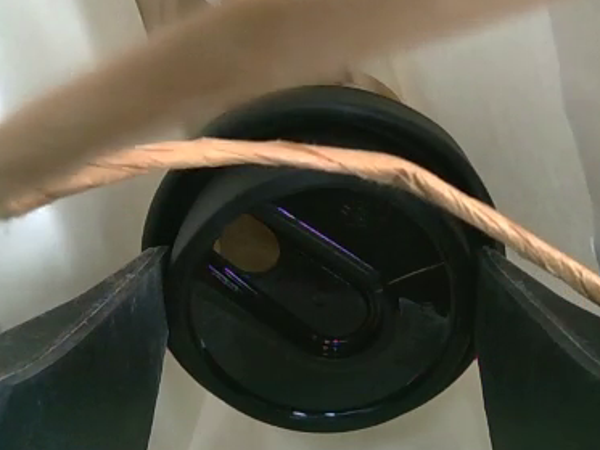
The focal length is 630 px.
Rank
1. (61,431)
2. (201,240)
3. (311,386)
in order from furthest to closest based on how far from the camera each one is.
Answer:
(311,386) → (201,240) → (61,431)

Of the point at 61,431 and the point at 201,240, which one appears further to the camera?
the point at 201,240

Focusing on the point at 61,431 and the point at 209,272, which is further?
the point at 209,272

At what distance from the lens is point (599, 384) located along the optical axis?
0.257 ft

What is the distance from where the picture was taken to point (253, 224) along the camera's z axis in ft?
0.447

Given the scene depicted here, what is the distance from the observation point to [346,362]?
14.9 cm

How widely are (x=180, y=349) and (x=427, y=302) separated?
5.7cm

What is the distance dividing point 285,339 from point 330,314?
0.012m

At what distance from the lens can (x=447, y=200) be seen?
0.125m

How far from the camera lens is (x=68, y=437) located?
0.091 metres

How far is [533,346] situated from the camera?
0.104 metres

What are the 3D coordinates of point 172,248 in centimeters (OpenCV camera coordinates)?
(-2.7, 0.5, 13.9)

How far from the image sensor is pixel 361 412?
0.155 m

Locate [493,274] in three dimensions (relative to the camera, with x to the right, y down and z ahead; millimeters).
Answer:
(39, 10, 128)

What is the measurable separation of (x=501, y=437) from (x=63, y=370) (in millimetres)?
82

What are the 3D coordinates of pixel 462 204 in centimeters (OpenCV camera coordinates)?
(3.3, -0.4, 12.5)

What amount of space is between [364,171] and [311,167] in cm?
1.1

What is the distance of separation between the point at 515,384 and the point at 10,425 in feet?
0.271

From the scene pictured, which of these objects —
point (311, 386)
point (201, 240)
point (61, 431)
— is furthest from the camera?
point (311, 386)

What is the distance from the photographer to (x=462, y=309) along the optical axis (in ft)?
0.463

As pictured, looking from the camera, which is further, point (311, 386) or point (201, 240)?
point (311, 386)

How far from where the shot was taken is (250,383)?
15.3 cm
